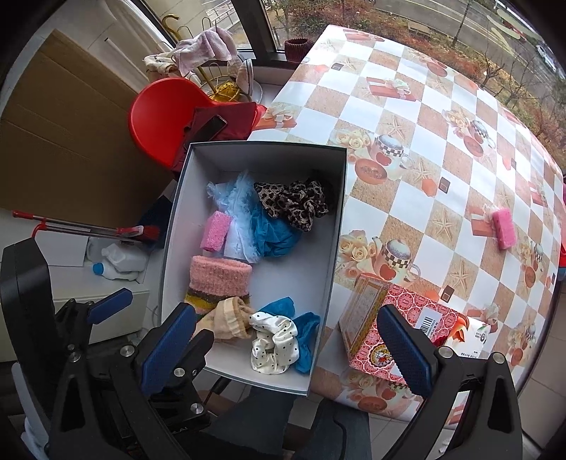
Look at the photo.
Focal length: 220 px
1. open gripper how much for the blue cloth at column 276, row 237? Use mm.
Roughly 67 mm.
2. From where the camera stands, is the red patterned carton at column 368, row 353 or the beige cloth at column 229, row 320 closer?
The red patterned carton.
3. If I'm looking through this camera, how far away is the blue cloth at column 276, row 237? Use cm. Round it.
Roughly 28 cm.
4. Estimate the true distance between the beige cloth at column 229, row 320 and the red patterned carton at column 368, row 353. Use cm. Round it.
Roughly 17 cm.
